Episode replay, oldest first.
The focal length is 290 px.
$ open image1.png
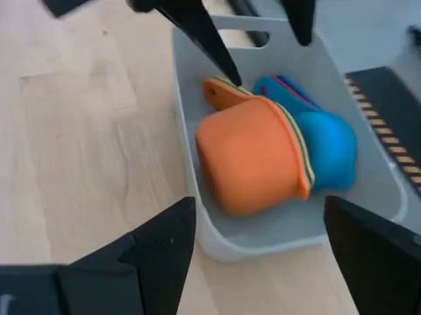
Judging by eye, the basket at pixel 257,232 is 0.236 metres from the camera.
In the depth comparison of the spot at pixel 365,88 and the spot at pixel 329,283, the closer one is the spot at pixel 329,283.
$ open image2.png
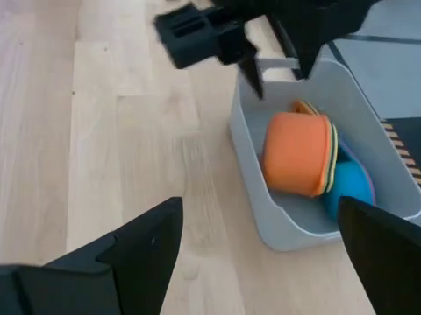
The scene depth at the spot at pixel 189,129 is 0.337 metres.
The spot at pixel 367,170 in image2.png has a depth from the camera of 0.280 metres.
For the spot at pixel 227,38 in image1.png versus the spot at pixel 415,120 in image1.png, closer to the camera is the spot at pixel 227,38 in image1.png.
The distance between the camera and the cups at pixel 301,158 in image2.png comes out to 0.251 metres.
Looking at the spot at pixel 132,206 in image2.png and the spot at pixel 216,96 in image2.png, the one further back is the spot at pixel 216,96 in image2.png.
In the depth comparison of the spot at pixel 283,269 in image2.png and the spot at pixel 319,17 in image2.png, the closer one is the spot at pixel 319,17 in image2.png.
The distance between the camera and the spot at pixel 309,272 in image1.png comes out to 0.226 metres.
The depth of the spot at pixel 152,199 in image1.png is 0.236 metres.
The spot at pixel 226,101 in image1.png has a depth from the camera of 0.272 metres.
